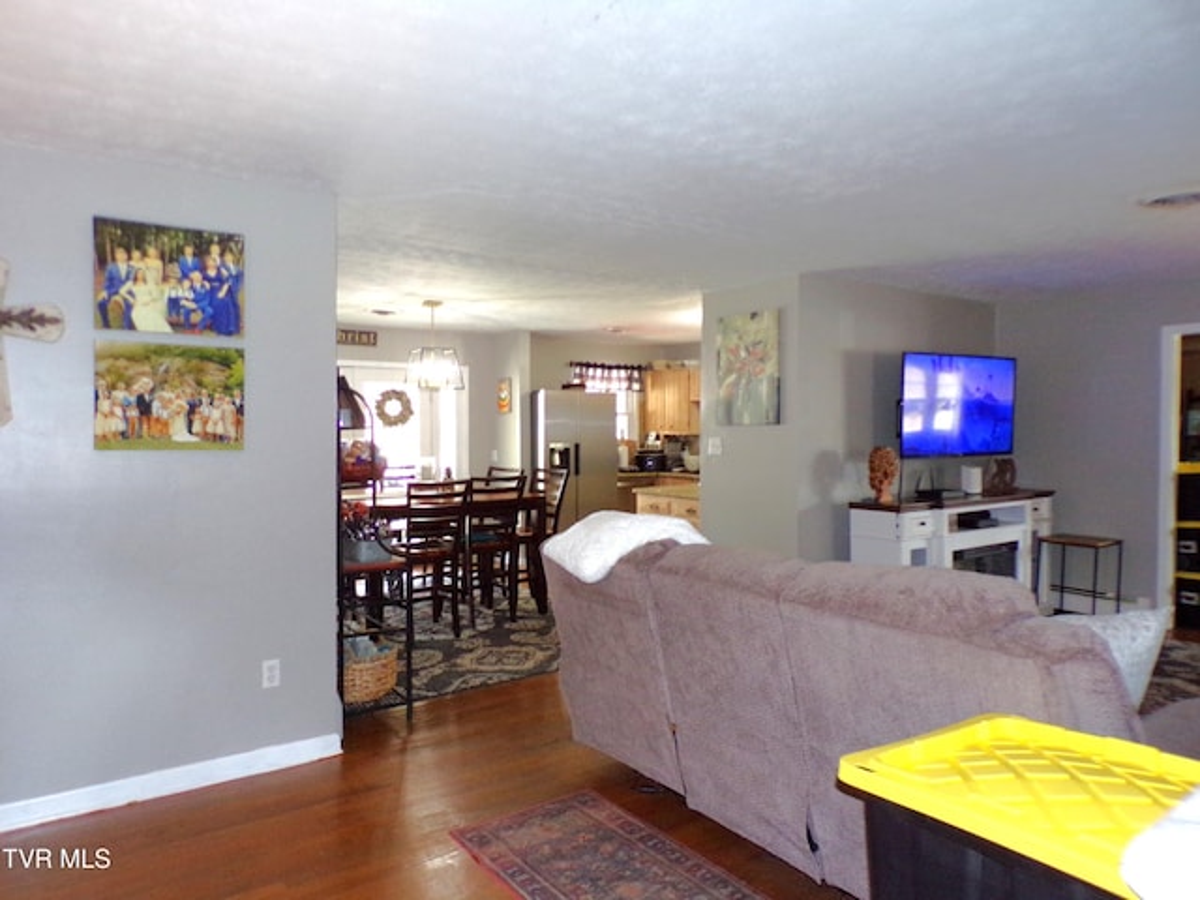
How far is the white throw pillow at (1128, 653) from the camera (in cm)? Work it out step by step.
Opposite edges: (1052, 616), (1169, 617)
Physical size ≈ 25.1 cm
Apparent size = √((1169 - 1052)² + (617 - 616)²) = 117 px
Focal length ≈ 800 px
Depth = focal length · physical size / apparent size = 800 · 25.1 / 117 = 171.6 cm
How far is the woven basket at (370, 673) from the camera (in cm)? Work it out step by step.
Opposite edges: (395, 649), (345, 704)
Physical size ≈ 34.0 cm
Apparent size = √((395 - 345)² + (704 - 649)²) = 74 px
Depth = focal length · physical size / apparent size = 800 · 34.0 / 74 = 367.6 cm
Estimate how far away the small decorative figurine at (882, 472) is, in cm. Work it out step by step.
Opposite edges: (883, 446), (883, 504)
Physical size ≈ 37.3 cm
Apparent size = 504 - 446 = 58 px
Depth = focal length · physical size / apparent size = 800 · 37.3 / 58 = 514.5 cm
